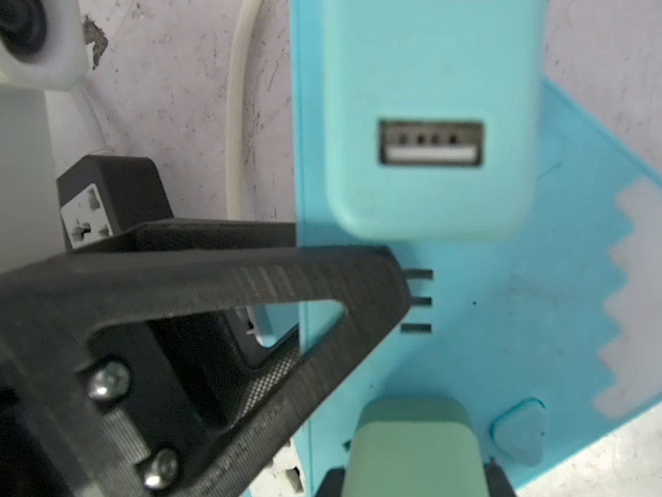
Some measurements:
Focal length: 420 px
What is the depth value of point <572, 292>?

about 9.0 cm

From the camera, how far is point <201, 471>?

about 9.8 cm

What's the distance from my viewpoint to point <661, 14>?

about 12.1 cm

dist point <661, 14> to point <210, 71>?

about 20.1 cm

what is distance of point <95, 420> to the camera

about 9.1 cm

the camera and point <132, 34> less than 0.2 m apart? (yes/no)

no

